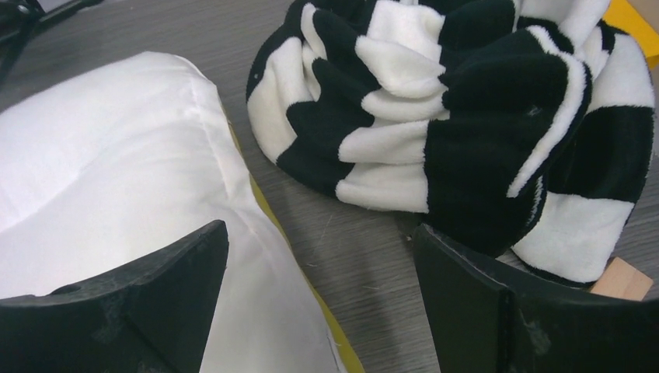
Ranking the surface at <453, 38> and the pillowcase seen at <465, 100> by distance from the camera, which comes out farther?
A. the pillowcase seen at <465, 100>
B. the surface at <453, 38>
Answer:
B
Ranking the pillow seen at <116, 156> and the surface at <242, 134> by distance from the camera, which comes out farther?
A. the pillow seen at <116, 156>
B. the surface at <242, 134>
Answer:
B
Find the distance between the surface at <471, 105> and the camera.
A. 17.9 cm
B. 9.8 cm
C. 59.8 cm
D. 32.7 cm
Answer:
A
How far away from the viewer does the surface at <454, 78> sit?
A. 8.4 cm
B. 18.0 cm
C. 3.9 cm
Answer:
B
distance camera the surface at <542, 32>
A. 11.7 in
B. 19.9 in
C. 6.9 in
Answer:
C
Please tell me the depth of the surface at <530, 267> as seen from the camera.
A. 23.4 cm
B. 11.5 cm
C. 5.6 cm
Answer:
A
